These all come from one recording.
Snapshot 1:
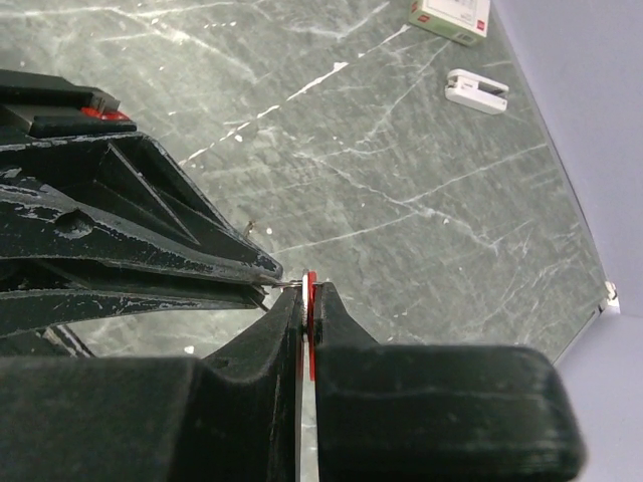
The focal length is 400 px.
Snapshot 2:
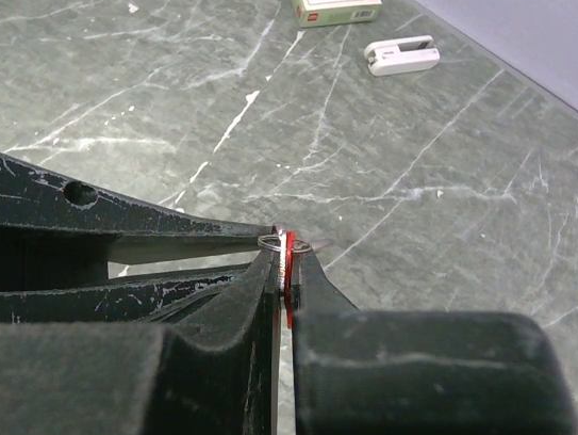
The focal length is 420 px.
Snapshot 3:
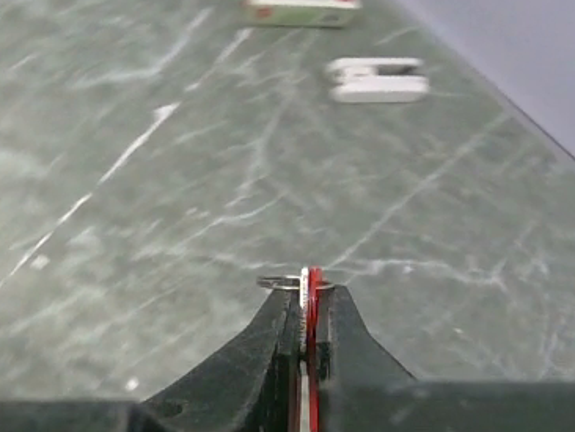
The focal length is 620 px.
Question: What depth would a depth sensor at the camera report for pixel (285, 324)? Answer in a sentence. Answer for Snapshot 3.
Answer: The z-distance from the camera to pixel (285, 324) is 0.113 meters.

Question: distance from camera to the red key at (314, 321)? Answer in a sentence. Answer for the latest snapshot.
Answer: The red key at (314, 321) is at a depth of 0.115 meters.

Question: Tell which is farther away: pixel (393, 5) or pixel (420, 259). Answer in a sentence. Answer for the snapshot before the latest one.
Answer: Of pixel (393, 5) and pixel (420, 259), the more remote from the camera is pixel (393, 5).

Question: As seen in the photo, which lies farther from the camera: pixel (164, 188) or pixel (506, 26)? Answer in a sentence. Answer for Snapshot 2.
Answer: Between pixel (506, 26) and pixel (164, 188), the one that lies farther from the camera is pixel (506, 26).

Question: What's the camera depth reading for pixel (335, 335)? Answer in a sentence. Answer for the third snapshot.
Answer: Relative to the camera, pixel (335, 335) sits at a depth of 0.105 meters.

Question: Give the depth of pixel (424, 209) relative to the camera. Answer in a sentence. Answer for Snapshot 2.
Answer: Looking through the camera, pixel (424, 209) is about 0.510 meters away.

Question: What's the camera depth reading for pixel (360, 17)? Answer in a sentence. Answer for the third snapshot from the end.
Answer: The scene depth at pixel (360, 17) is 0.509 meters.

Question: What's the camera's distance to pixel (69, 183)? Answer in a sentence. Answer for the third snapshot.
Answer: The distance between the lens and pixel (69, 183) is 0.493 meters.

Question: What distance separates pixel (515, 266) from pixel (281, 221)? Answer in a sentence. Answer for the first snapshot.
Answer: The direct distance between pixel (515, 266) and pixel (281, 221) works out to 0.404 meters.

